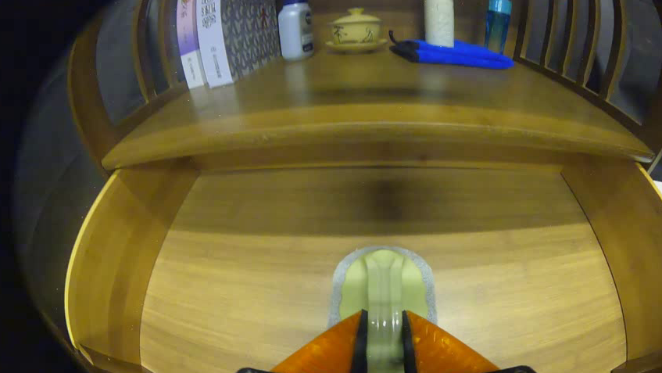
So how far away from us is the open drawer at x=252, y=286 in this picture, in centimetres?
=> 19.8 cm.
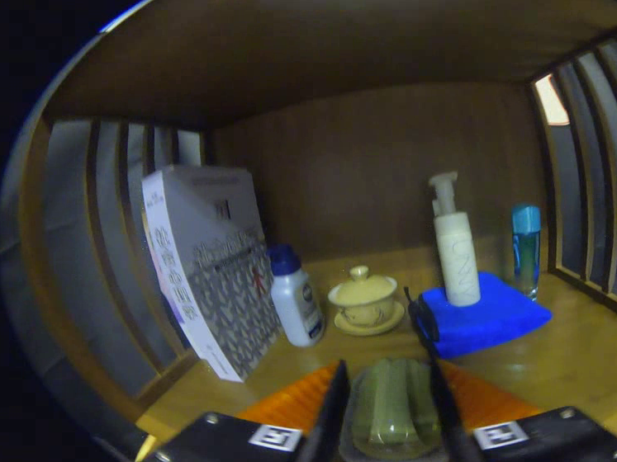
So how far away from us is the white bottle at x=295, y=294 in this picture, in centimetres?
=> 28.1 cm.
